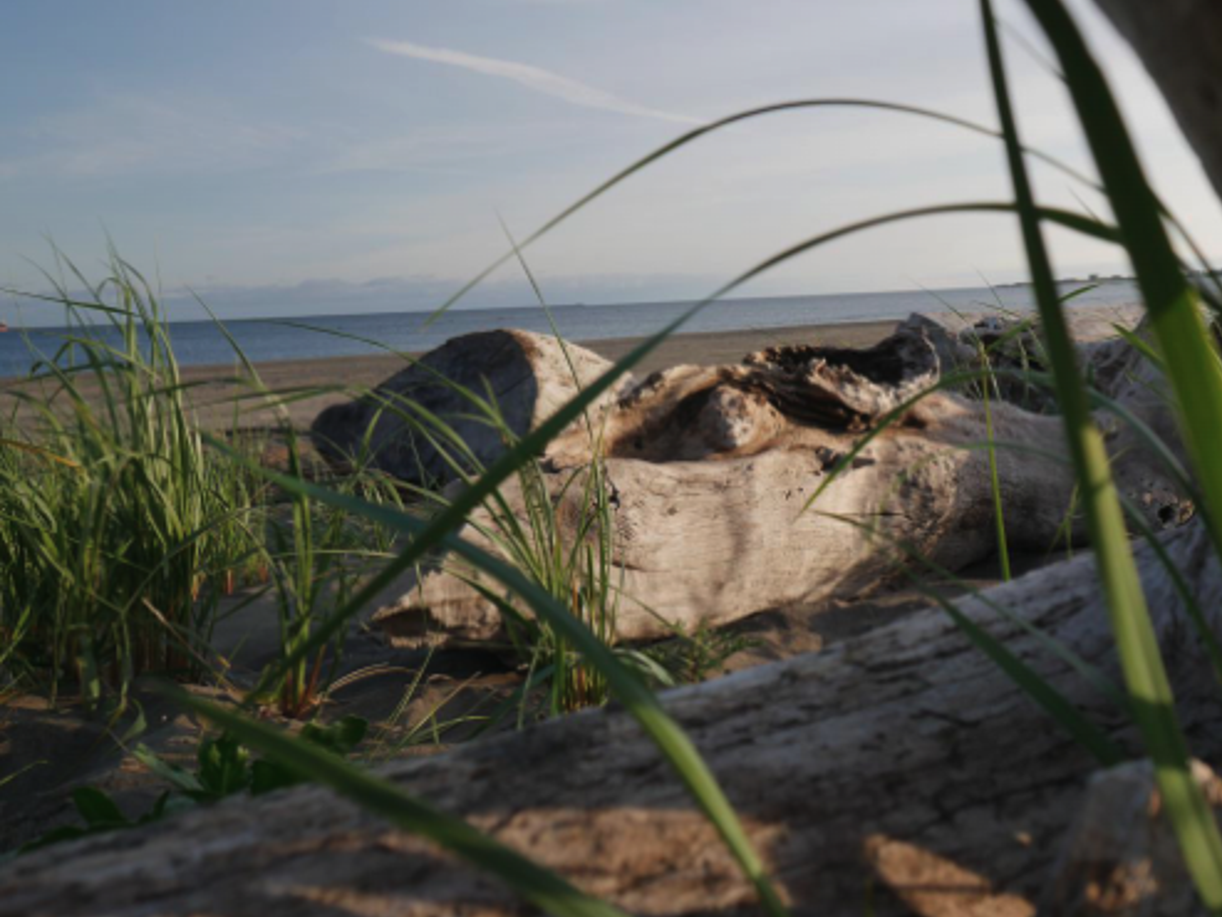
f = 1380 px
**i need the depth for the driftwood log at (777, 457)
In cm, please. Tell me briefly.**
The driftwood log at (777, 457) sits 250.8 cm from the camera.

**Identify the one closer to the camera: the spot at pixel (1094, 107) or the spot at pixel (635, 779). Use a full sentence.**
The spot at pixel (1094, 107) and the spot at pixel (635, 779) differ in depth, and the closer of them is the spot at pixel (1094, 107).

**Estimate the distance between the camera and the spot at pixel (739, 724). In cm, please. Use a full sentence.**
Measured from the camera, the spot at pixel (739, 724) is 121.8 cm away.

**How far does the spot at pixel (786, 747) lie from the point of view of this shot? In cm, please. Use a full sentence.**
From the lens, the spot at pixel (786, 747) is about 118.9 cm away.

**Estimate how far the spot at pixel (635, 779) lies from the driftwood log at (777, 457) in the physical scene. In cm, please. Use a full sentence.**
The estimated distance from the spot at pixel (635, 779) to the driftwood log at (777, 457) is 139.3 cm.

